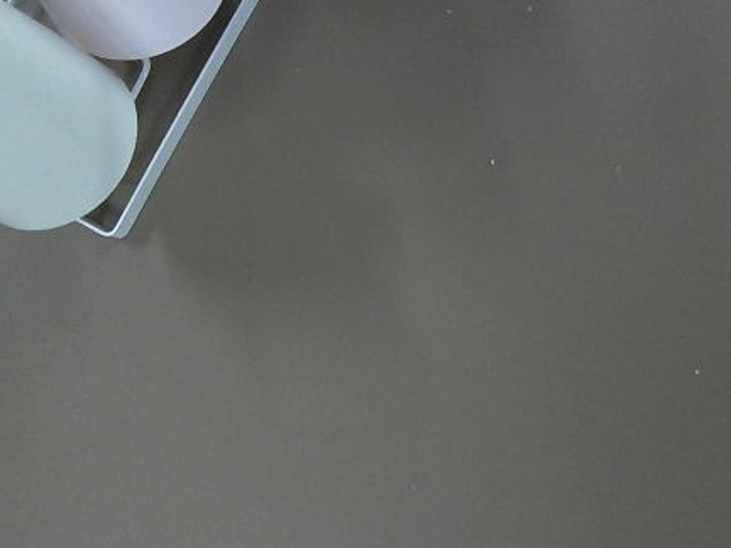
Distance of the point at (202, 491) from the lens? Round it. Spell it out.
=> fifteen inches
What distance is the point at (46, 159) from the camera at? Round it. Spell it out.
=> eleven inches
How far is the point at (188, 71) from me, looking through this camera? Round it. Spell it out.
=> sixteen inches
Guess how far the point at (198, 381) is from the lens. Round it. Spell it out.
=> fifteen inches
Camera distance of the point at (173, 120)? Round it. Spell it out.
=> sixteen inches
